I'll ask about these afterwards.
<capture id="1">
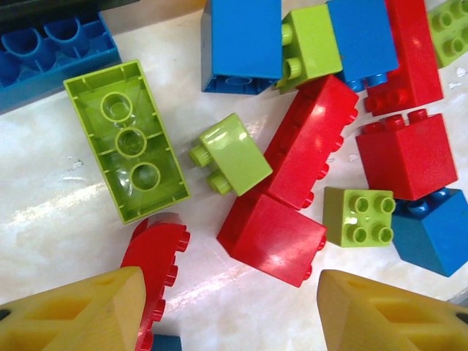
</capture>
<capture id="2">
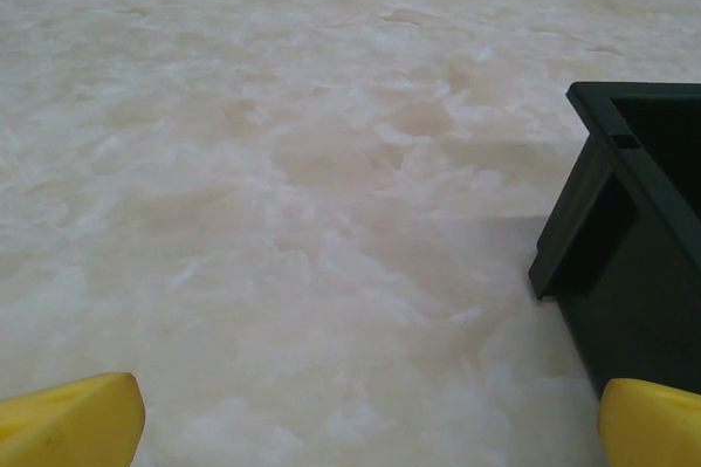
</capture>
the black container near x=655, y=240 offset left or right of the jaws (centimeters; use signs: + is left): -8
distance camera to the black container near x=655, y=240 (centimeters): 13
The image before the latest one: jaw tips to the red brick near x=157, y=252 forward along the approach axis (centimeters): 2
